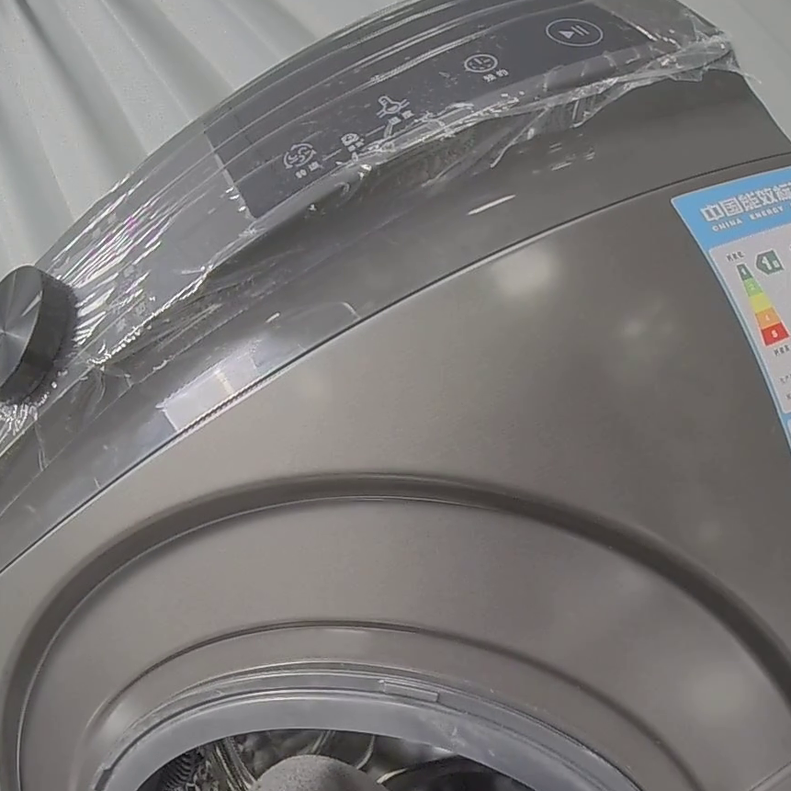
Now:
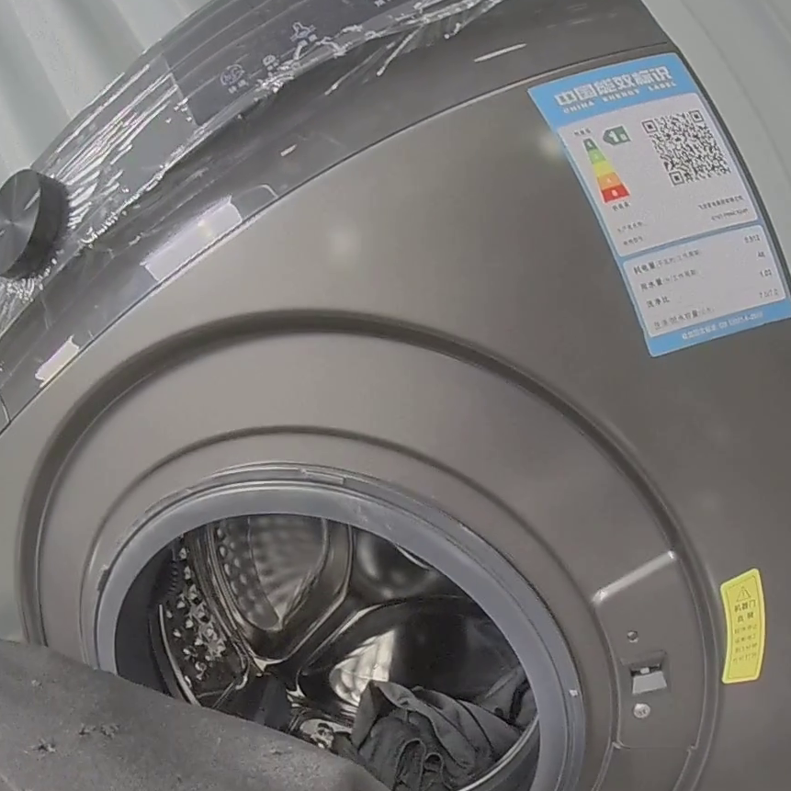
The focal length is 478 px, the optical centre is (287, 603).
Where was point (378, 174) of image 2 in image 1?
[497, 293]
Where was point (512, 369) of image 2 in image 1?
[662, 557]
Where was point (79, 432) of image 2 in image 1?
[76, 601]
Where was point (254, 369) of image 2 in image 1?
[315, 544]
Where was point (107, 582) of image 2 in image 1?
[106, 784]
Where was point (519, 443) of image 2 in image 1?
[661, 646]
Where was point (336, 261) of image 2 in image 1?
[440, 407]
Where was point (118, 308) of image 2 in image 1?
[131, 455]
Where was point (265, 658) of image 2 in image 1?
out of view
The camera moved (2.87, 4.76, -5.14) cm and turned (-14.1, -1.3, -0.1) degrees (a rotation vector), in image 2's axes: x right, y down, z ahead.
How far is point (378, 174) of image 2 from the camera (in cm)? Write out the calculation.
In image 1: (497, 293)
Lens distortion: too large to triangulate
Depth by eye ≈ 14.2 cm
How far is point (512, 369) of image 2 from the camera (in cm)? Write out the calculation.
In image 1: (662, 557)
Lens distortion: too large to triangulate
Depth by eye ≈ 16.3 cm
